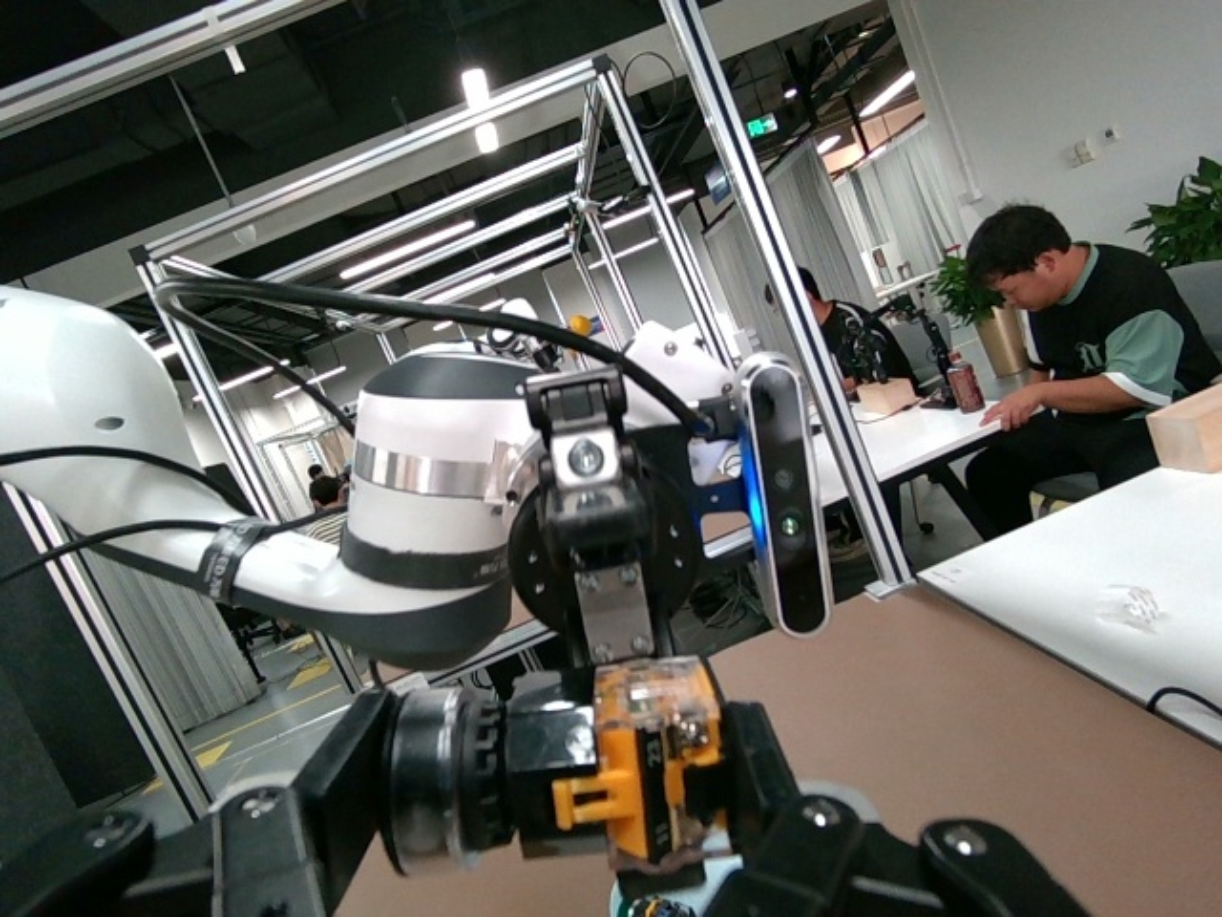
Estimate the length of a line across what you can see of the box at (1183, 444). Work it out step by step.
Actual size ≈ 11.3 cm
Opposite edges: (1183, 400), (1183, 469)
Size in pixels = 469 - 400 = 69 px
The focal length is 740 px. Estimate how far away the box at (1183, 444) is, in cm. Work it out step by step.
Depth = focal length × actual size / size in pixels = 740 × 11.3 / 69 = 121.2 cm
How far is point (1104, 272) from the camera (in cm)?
186.6
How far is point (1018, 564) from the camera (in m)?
1.110
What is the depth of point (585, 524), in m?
0.207
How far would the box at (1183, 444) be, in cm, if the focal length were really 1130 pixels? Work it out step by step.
Depth = focal length × actual size / size in pixels = 1130 × 11.3 / 69 = 185.1 cm
